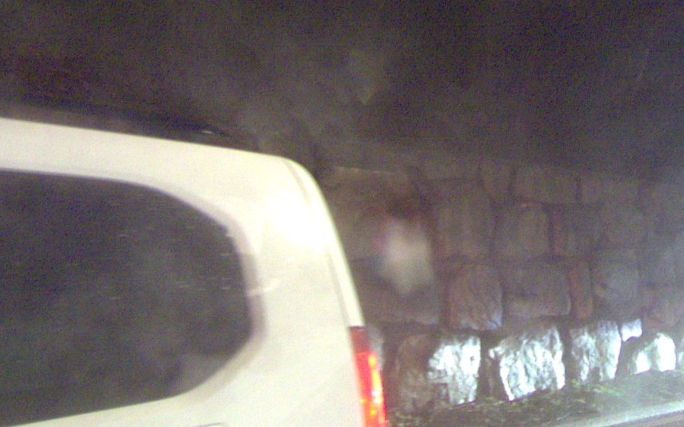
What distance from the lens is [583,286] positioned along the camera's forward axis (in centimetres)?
805

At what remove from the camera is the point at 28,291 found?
1442 mm

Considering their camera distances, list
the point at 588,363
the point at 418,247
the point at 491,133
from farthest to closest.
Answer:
the point at 491,133, the point at 588,363, the point at 418,247

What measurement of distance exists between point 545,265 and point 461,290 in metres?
1.30

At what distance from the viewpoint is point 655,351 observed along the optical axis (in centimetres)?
857

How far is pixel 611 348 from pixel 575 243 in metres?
1.30

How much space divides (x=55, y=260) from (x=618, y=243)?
326 inches

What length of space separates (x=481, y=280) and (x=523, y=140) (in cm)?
673

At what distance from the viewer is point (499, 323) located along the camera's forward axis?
24.0 feet

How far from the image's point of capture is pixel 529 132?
14051 millimetres

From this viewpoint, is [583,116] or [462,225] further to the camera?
[583,116]

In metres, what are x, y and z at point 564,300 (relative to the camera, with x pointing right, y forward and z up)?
(2.56, 7.81, -0.95)

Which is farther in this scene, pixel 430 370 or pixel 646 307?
pixel 646 307

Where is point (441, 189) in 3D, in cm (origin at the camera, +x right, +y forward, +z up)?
(104, 717, 24)

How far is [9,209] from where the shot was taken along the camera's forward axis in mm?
1495

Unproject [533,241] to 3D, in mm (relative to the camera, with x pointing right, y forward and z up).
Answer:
(2159, 7724, -293)

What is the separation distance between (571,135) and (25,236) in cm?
1421

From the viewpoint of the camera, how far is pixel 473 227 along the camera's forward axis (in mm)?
7231

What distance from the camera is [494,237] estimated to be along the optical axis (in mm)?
7510

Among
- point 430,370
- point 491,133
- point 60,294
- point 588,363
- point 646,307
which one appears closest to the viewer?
point 60,294

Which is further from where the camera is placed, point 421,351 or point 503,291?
point 503,291

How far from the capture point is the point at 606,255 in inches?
330

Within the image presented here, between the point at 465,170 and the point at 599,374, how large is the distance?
113 inches
